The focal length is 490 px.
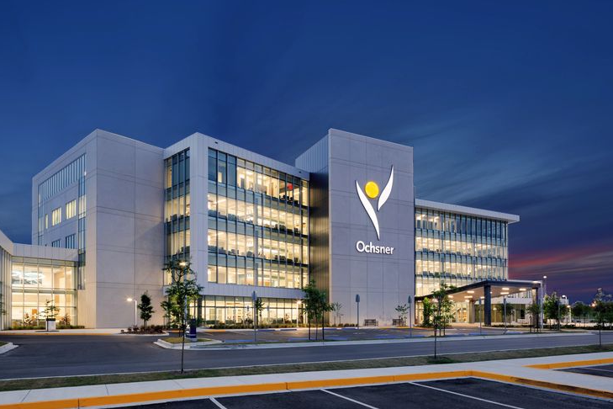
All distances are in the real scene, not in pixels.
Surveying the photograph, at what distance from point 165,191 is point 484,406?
1960 inches

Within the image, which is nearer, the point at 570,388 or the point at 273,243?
the point at 570,388

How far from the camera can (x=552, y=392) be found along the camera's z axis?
14621 mm

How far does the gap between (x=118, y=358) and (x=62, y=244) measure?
136ft

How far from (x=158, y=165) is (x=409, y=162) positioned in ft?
113

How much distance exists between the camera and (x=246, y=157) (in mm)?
58457

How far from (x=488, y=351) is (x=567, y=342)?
1481 centimetres

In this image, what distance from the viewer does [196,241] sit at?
51.3 m

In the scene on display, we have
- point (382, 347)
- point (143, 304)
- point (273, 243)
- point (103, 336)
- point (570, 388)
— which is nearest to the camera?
point (570, 388)

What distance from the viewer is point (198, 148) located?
172 feet

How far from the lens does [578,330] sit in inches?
2436

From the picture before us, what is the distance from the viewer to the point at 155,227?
184 ft

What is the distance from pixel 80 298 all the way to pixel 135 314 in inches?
254

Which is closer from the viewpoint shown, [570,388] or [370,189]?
[570,388]

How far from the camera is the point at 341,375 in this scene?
16.5 m

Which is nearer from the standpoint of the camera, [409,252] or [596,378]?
[596,378]

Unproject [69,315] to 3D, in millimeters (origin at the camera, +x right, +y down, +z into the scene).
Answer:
(-25581, 11931, 53207)

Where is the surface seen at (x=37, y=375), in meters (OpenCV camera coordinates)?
(-9.20, 5.85, 16.86)

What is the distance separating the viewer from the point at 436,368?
18680 mm

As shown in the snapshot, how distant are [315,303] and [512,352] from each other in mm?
15380

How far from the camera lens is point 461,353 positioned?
24.2m

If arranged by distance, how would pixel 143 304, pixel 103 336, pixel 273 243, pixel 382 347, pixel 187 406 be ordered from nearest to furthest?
pixel 187 406
pixel 382 347
pixel 103 336
pixel 143 304
pixel 273 243

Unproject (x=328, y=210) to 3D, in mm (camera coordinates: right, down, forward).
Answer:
(2759, 797, 62255)
